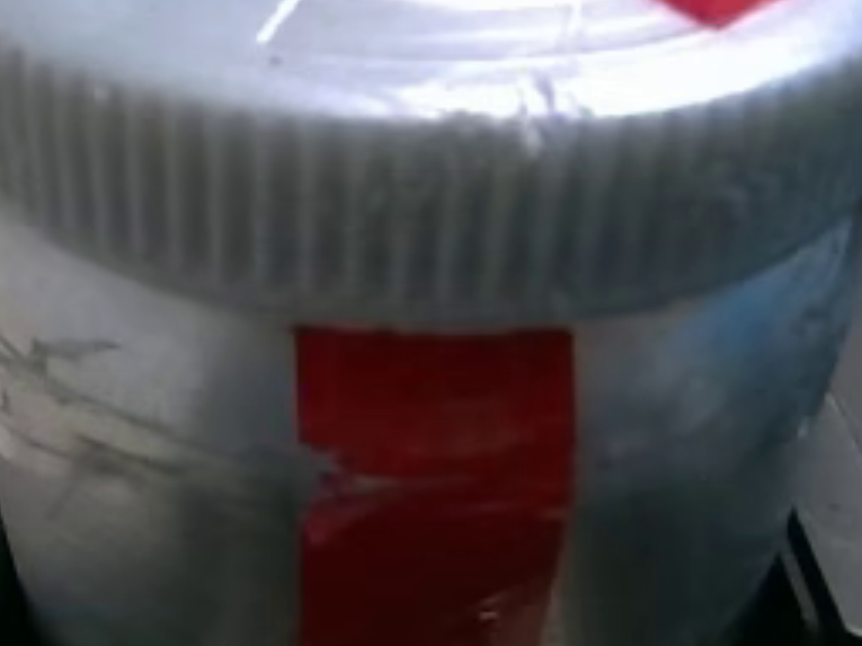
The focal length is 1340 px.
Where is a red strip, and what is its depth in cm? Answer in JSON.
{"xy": [434, 525], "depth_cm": 6.6}
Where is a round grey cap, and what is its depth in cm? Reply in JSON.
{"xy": [403, 8], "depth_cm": 5.9}
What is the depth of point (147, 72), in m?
0.06
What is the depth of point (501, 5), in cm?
5.9
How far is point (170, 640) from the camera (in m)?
0.08
